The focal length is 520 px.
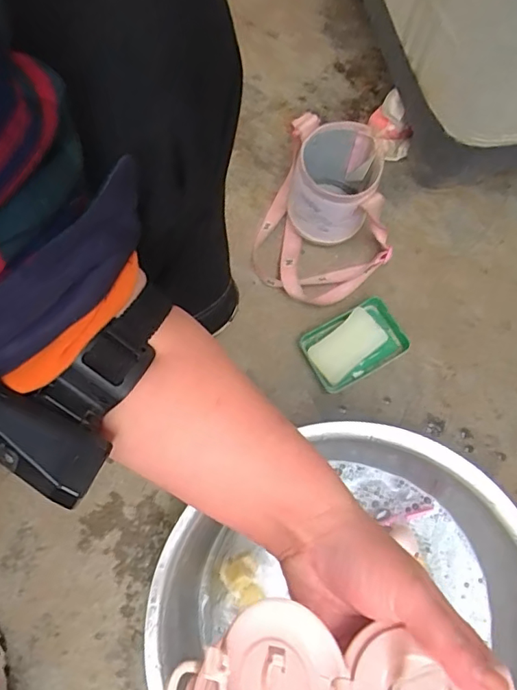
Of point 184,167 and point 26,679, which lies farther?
point 26,679

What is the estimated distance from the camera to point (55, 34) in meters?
0.241

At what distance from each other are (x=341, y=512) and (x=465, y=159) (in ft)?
1.451

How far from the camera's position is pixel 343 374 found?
60.6cm

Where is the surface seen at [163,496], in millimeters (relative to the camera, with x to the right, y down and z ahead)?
(-109, 174, 600)

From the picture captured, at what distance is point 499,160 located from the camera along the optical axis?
55.7 cm

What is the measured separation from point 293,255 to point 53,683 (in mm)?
549

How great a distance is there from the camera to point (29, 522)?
1.987ft

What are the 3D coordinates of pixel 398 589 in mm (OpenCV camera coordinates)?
(67, 117, 251)

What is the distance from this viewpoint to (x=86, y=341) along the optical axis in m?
0.248

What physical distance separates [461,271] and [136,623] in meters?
0.564

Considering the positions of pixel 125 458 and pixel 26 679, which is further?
pixel 26 679

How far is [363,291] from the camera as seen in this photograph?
0.649 metres

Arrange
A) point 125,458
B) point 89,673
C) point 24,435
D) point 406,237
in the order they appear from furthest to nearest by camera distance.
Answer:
point 406,237 → point 89,673 → point 125,458 → point 24,435

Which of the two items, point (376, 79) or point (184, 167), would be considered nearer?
point (184, 167)

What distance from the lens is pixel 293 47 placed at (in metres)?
0.724

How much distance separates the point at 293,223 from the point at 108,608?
0.492 m

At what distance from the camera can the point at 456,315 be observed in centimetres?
64.7

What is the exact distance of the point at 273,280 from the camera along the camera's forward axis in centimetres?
64.1

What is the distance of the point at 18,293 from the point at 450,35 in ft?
1.490

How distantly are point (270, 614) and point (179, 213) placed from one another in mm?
228

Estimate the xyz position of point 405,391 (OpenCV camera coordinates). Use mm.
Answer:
(175, 56, 624)

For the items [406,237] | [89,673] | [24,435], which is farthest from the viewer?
[406,237]
